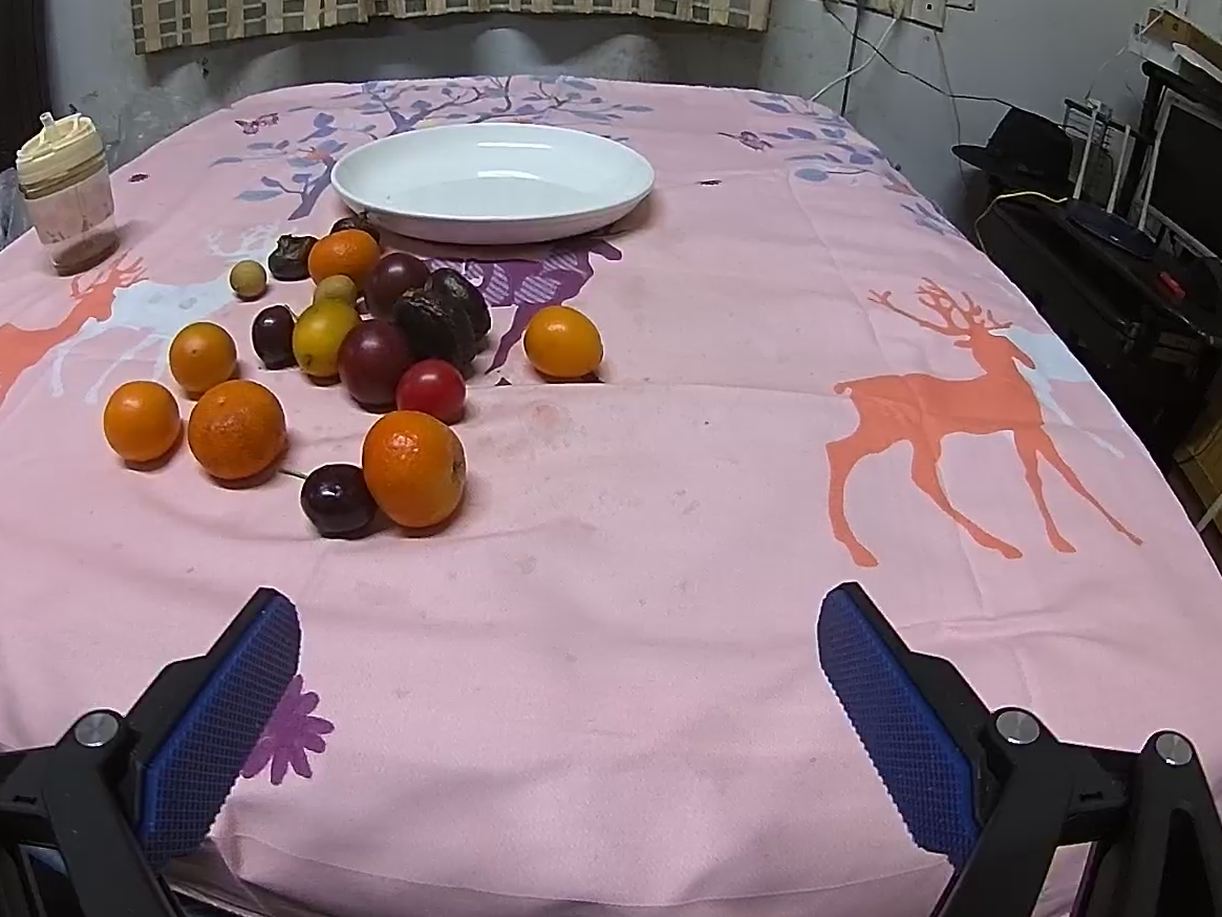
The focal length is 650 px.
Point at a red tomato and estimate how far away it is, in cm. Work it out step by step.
Position in the image: (432, 389)
Endpoints: (400, 378), (465, 397)
Apparent span = sqrt((465 - 400)^2 + (397 - 378)^2) = 68 px
Physical span: about 3.0 cm
Distance from the camera = focal length * physical span / apparent span = 650 * 3.0 / 68 = 28.7 cm
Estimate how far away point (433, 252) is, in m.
0.42
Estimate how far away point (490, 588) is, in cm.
21.1
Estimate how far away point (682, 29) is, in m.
1.16
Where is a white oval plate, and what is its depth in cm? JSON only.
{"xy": [491, 180], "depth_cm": 53.6}
